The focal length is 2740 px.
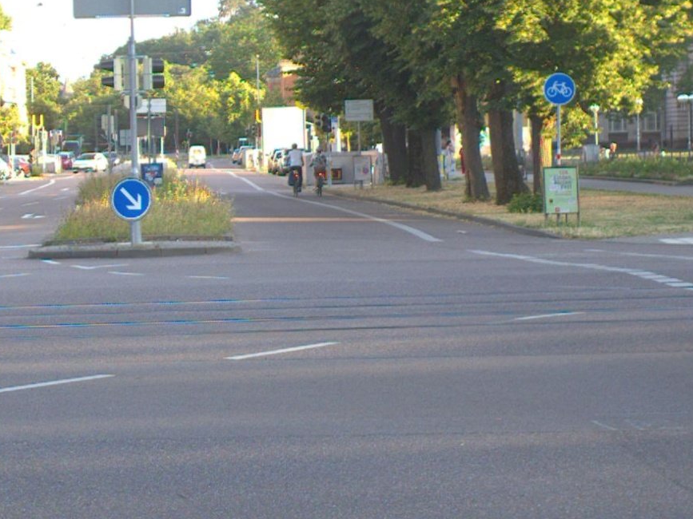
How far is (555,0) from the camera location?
57.6m

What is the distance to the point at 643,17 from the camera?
198 feet

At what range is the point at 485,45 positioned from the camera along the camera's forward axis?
202 ft

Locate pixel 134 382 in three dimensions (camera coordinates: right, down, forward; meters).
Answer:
(-1.40, 0.81, 18.11)

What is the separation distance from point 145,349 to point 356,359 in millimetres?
1922

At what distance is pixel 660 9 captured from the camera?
6003 cm

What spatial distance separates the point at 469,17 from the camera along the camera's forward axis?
195ft

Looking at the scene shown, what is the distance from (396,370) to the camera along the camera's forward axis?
1898cm

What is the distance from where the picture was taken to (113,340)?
2202 centimetres

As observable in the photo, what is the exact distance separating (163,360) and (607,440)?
5.57 metres

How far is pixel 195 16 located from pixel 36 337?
2389 cm

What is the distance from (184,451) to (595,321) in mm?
9275

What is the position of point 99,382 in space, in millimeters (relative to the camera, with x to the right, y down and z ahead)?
(-1647, 817, 18245)

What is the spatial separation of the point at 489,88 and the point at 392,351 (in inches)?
2136

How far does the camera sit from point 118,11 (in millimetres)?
46039

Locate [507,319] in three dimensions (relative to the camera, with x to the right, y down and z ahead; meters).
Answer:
(1.36, 0.51, 23.37)

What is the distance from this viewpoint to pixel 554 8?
2311 inches
